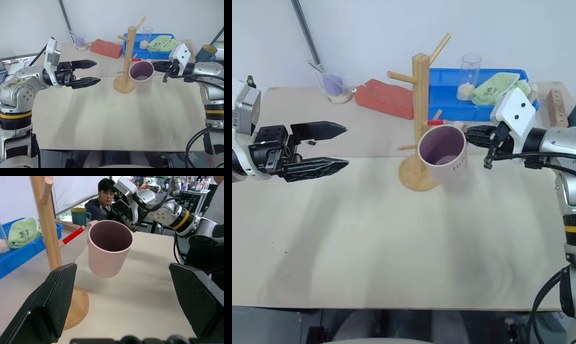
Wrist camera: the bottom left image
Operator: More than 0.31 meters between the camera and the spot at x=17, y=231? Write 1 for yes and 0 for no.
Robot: 1
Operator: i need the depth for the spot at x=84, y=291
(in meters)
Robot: The spot at x=84, y=291 sits about 0.381 meters away.
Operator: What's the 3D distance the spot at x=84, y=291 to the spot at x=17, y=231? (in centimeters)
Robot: About 41.5 centimeters, straight-line.
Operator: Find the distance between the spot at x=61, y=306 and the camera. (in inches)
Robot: Close to 2.9 inches.
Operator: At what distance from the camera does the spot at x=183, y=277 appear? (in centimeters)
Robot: Close to 8.3 centimeters.
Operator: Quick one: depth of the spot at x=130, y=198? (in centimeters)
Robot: 30.9 centimeters, roughly.
